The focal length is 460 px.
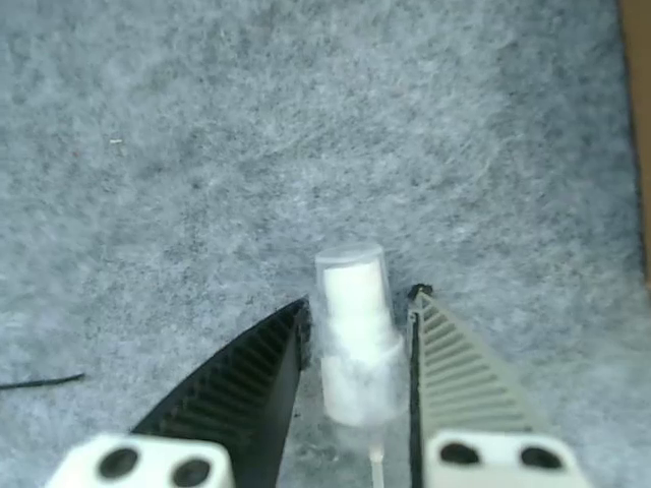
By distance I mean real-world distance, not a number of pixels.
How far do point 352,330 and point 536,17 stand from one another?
8.2cm

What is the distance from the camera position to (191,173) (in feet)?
0.386

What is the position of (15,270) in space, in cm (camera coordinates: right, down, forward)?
(-8.8, 0.8, 13.1)

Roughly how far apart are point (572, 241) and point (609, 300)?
1.9cm

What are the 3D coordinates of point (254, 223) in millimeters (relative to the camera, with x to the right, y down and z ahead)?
(-18, -6, 120)

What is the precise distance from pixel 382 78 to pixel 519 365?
0.083 meters

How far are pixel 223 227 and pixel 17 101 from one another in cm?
6.1

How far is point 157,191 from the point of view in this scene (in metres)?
0.120

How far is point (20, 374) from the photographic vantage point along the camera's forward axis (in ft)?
0.460

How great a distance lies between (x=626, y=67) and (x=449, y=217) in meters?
0.049

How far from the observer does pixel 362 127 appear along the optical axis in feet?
0.363

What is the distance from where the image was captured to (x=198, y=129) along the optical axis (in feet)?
0.376

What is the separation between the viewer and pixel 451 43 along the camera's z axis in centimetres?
10.4

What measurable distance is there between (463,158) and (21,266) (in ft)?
0.405

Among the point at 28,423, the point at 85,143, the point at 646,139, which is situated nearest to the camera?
the point at 646,139

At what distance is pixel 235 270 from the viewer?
0.407 ft

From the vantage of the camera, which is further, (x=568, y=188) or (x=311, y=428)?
(x=311, y=428)

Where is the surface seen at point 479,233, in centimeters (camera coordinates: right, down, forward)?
(3.9, -0.3, 11.5)

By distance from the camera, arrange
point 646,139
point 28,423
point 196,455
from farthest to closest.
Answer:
1. point 28,423
2. point 646,139
3. point 196,455

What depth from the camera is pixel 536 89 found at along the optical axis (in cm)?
10.5

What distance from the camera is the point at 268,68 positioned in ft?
0.358

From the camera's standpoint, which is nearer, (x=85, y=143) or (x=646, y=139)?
(x=646, y=139)

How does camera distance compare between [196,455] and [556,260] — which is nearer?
[196,455]
